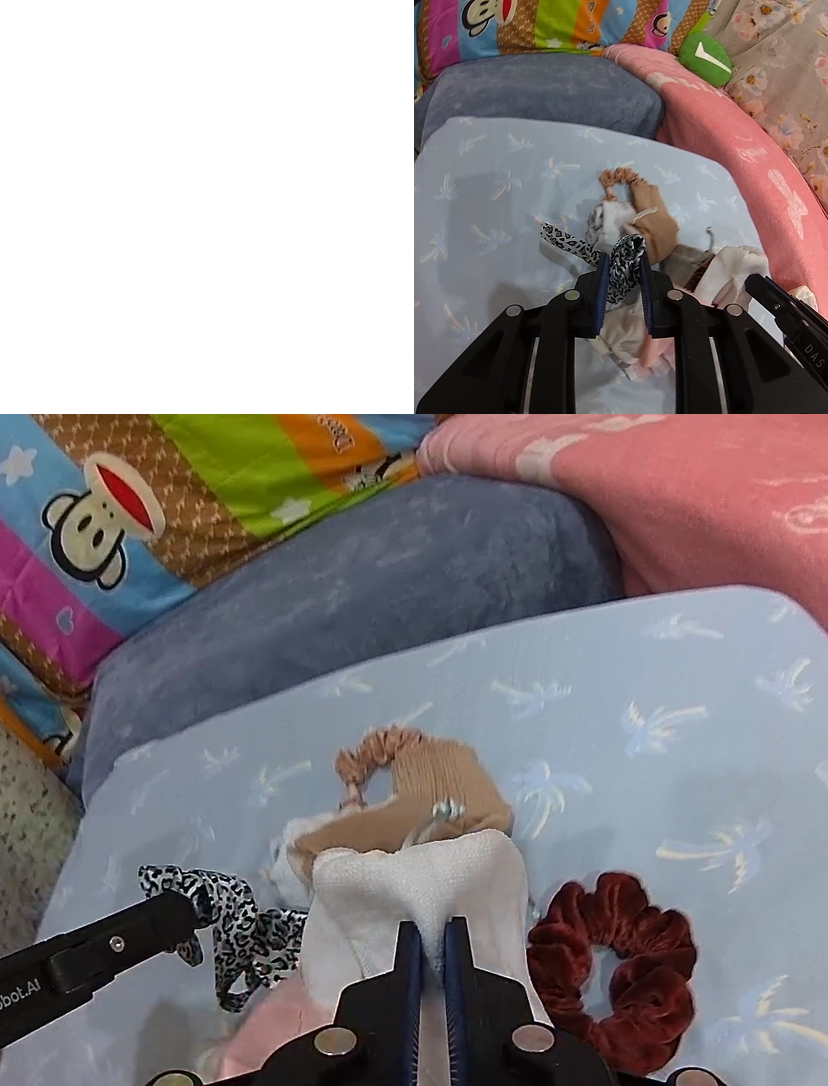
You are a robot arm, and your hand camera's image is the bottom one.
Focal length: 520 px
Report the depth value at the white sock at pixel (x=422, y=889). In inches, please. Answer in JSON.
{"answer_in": 4.9}

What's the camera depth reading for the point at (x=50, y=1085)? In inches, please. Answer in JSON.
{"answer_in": 9.5}

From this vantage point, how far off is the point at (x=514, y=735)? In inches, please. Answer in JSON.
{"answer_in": 12.0}

